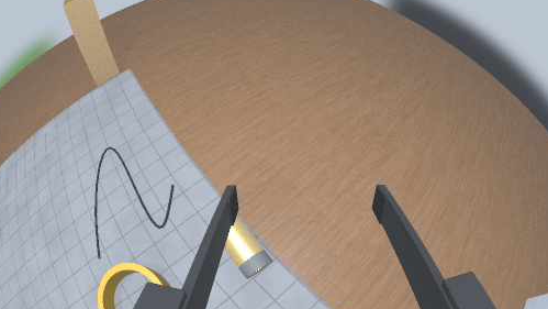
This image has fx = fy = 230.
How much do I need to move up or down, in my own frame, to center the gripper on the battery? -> I'd say 3.8 inches down.
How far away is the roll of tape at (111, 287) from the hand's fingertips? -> Something like 9.8 inches.
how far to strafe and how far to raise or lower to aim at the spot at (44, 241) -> It needs 14.2 inches to the left and 5.0 inches down.
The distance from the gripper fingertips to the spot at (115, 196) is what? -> My estimate: 10.8 inches.
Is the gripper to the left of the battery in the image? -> no
